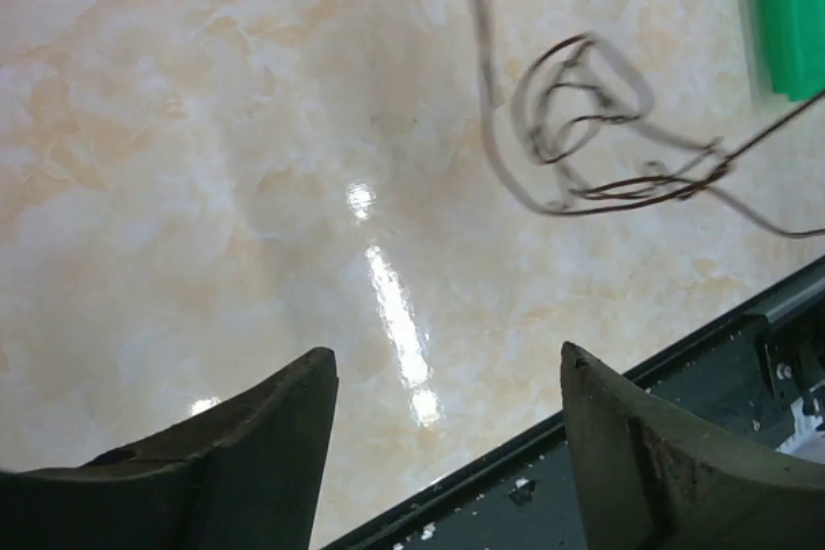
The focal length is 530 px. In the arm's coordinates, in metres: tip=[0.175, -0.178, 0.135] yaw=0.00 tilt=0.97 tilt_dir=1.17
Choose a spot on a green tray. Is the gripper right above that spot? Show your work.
Green tray: at (797, 4)
Going straight down, the gripper lands at: (320, 329)
Error right in the image ~ 0.345 m
Error up in the image ~ 0.227 m
Image right, in the arm's axes = (cos(yaw), sin(yaw)) = (cos(0.00), sin(0.00)) = (1.000, 0.000)
Image up, in the arm's axes = (-sin(yaw), cos(yaw)) = (0.000, 1.000)
Move = error right * image right + error up * image up = 0.345 * (1.000, 0.000) + 0.227 * (0.000, 1.000) = (0.345, 0.227) m
Target = tip + move = (0.175, -0.178) + (0.345, 0.227) = (0.520, 0.049) m
Length of the move = sqrt(0.345**2 + 0.227**2) = 0.413 m
Lined up (within 0.02 m)? 0.413 >= 0.02, so no
